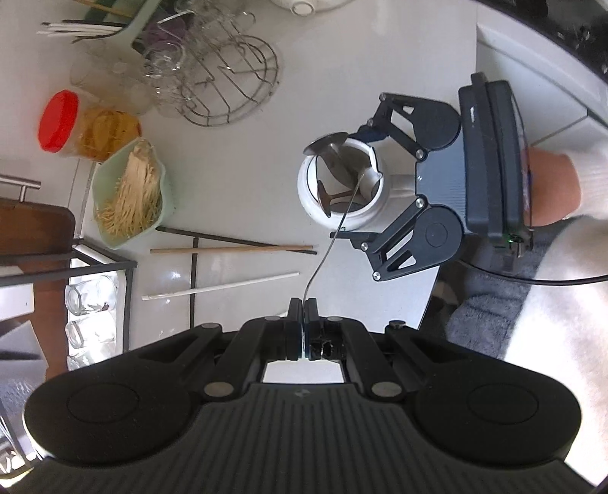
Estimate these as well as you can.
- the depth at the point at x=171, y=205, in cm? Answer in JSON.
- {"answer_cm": 36.3}
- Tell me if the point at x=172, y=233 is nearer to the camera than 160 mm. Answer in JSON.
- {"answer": false}
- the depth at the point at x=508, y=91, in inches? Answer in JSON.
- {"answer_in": 4.4}
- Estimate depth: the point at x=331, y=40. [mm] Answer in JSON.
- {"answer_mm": 353}
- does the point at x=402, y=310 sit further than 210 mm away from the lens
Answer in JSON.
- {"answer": true}
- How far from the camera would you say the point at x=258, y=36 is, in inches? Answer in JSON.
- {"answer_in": 14.6}
